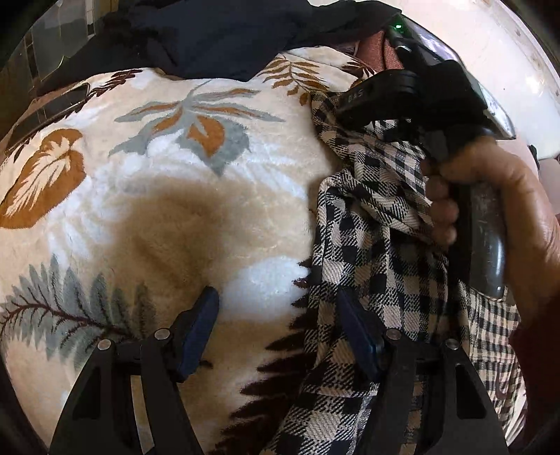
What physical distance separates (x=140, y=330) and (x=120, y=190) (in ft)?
0.309

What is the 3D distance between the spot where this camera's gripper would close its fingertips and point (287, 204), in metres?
0.058

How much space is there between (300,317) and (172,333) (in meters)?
0.076

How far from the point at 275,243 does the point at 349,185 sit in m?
0.076

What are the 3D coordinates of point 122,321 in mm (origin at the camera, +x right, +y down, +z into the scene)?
(-89, 50, 91)

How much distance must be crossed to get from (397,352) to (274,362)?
0.231ft

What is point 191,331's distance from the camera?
0.075 metres

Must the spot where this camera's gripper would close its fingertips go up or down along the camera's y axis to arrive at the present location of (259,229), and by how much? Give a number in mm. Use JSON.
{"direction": "up", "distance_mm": 38}

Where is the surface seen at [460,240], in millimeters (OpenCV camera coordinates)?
(116, 5, 101)

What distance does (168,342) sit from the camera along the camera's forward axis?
0.219 ft

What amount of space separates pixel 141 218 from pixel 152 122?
0.105 metres

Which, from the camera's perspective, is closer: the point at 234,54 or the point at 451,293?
the point at 451,293

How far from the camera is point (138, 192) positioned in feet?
0.378

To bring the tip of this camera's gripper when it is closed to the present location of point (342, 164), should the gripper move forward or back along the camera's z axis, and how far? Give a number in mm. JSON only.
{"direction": "forward", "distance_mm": 61}

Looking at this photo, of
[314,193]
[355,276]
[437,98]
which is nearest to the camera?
[437,98]

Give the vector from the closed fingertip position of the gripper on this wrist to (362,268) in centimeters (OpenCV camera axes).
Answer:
(5.7, -1.1, 0.8)

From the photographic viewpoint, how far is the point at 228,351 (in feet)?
0.331

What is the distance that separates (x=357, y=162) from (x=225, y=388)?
0.595 feet

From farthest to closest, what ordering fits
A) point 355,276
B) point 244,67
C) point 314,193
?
1. point 244,67
2. point 314,193
3. point 355,276

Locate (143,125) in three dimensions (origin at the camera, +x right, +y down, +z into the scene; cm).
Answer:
(-12.3, -9.8, 14.9)

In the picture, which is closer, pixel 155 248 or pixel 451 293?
pixel 155 248

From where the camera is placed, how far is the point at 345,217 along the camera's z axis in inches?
6.20

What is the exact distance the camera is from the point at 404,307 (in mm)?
130

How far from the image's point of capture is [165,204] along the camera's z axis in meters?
0.113

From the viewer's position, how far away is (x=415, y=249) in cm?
15.5

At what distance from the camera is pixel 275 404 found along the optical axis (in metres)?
0.095

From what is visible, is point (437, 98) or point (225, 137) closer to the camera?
point (437, 98)
